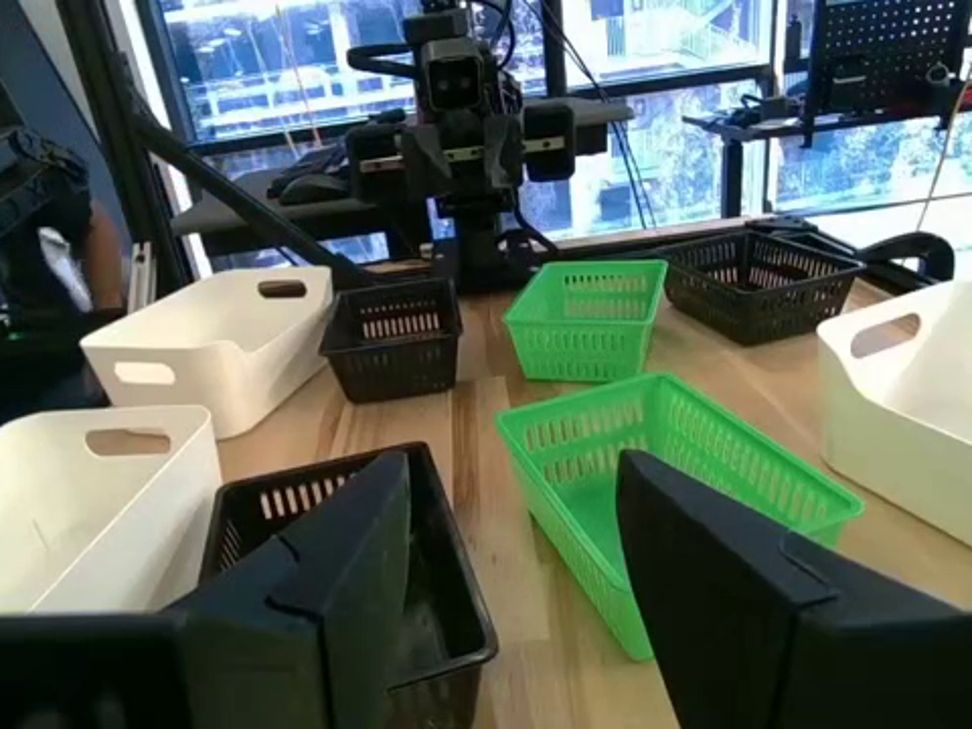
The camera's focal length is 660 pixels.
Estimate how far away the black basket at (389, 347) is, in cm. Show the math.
Real span ~ 11.0 cm
Opposite edges: (322, 351), (461, 333)
Apparent span = sqrt((461 - 322)**2 + (351 - 333)**2) = 140 px
Distance from the camera = focal length * real span / apparent span = 660 * 11.0 / 140 = 51.9 cm
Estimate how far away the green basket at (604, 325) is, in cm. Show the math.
Real span ~ 11.0 cm
Opposite edges: (505, 321), (653, 321)
Apparent span = 653 - 505 = 148 px
Distance from the camera = focal length * real span / apparent span = 660 * 11.0 / 148 = 49.1 cm
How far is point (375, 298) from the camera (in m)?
0.636
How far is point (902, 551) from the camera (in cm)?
31.6
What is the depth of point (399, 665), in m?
0.294
